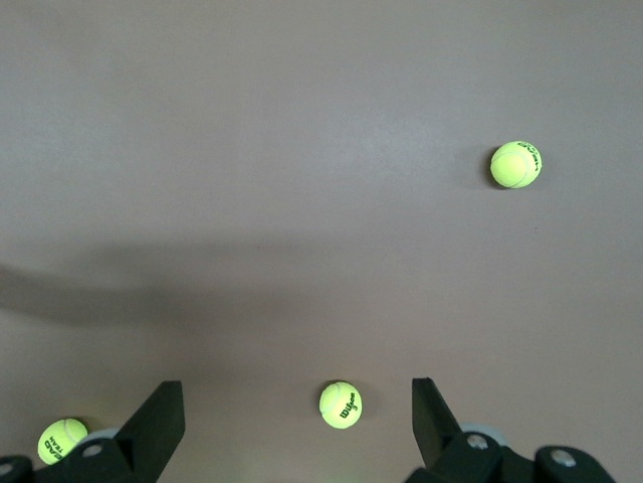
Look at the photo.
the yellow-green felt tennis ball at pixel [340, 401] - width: 64 mm
